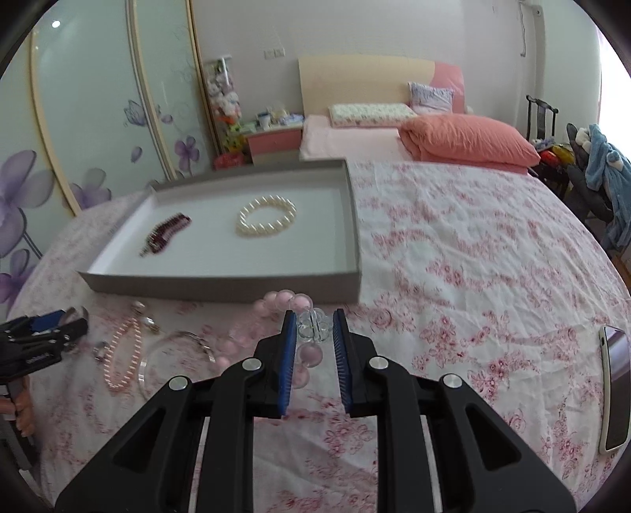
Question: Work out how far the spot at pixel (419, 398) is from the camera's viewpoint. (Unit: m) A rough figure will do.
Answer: about 0.06 m

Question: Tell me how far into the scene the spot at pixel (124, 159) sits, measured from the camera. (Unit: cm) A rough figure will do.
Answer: about 97 cm

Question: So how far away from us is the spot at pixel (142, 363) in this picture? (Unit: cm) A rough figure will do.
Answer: about 15 cm

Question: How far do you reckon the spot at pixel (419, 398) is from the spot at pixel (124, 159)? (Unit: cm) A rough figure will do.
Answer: about 154 cm

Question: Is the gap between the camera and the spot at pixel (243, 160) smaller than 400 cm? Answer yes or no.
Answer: yes

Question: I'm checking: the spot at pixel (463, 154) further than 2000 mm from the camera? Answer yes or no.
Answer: no

